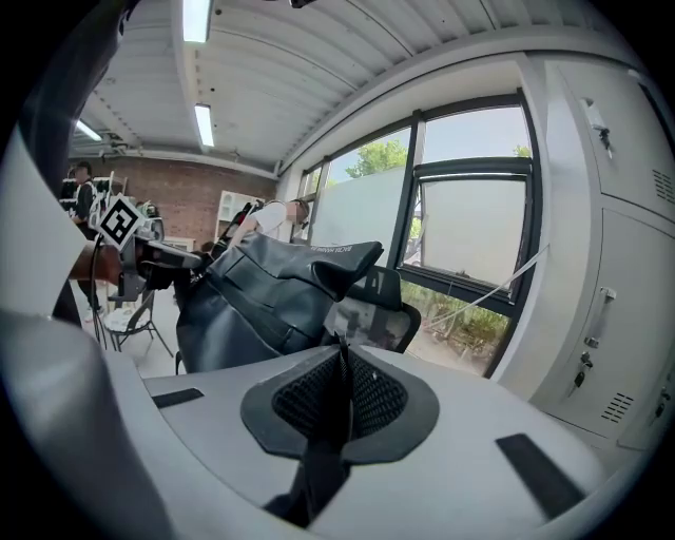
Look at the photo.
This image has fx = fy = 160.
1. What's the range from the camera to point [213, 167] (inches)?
I'd estimate 105.3 in.
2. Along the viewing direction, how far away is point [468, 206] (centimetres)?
89.0 cm from the camera.
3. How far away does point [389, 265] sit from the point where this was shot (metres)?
Roughly 1.220 m from the viewpoint.
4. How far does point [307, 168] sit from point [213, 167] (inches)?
~89.3 in
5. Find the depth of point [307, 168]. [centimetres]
That's 286.2 cm.
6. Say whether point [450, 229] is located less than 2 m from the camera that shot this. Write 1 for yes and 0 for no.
1
